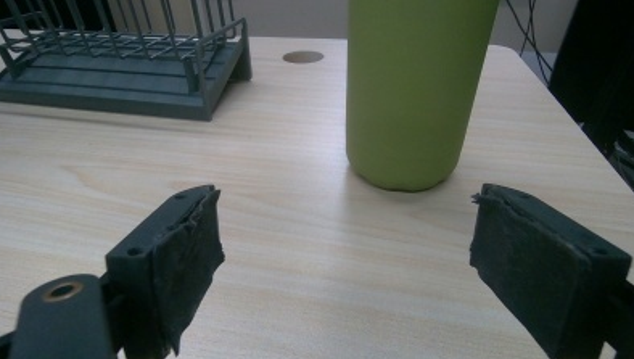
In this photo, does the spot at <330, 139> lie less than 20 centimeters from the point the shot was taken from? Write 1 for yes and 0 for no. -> 0
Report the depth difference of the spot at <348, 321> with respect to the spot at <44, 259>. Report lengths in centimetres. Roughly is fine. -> -3
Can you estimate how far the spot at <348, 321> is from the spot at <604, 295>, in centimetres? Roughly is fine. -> 10
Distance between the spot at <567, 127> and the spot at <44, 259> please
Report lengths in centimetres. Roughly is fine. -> 35
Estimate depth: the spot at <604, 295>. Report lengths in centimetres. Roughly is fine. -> 6
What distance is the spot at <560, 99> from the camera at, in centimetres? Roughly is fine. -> 120
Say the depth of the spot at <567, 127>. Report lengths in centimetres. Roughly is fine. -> 27
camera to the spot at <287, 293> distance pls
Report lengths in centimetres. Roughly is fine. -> 15
